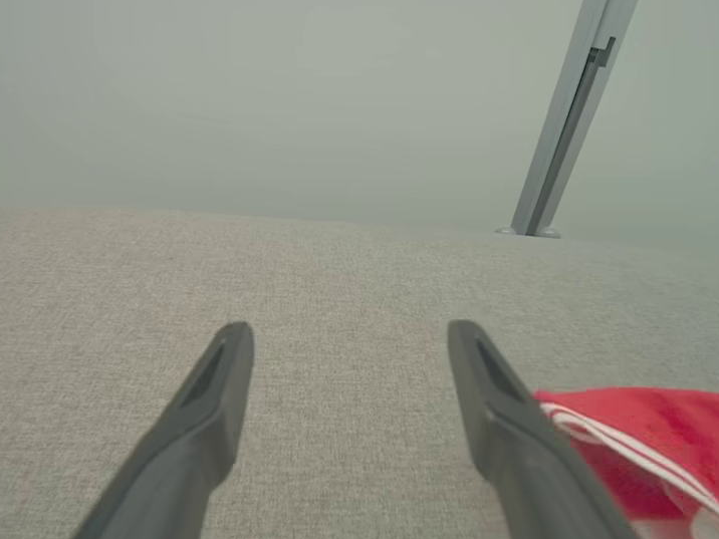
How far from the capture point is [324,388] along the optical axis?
0.230m

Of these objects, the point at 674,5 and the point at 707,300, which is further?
the point at 674,5

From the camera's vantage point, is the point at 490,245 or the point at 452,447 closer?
the point at 452,447

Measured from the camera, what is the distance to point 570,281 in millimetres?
349

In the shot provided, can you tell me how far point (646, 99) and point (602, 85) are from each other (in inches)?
2.74

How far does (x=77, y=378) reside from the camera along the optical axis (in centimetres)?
21.9

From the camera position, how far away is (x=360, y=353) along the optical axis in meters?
0.254

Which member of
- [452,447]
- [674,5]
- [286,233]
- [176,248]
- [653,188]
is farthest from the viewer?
[653,188]

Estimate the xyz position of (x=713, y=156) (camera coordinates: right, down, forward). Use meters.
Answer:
(0.525, -0.169, 0.714)

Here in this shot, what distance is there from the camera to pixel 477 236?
1.375 feet

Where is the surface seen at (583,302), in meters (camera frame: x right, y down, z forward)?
(0.150, 0.022, 0.322)

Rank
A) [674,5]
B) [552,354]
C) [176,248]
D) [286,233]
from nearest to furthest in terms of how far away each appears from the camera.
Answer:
[552,354] < [176,248] < [286,233] < [674,5]

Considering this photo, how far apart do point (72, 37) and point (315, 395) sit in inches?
23.20

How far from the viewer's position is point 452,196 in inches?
28.33

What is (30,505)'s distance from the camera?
0.166 m

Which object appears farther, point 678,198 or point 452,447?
point 678,198

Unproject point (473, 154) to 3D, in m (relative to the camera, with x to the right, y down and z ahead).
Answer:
(0.161, -0.162, 0.691)

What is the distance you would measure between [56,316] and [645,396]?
0.287 m

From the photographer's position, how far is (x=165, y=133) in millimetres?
651

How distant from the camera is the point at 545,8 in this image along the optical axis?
60.5cm

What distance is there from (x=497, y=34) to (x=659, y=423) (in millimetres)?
565

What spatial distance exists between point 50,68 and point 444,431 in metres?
0.653

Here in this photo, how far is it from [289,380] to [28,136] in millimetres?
615
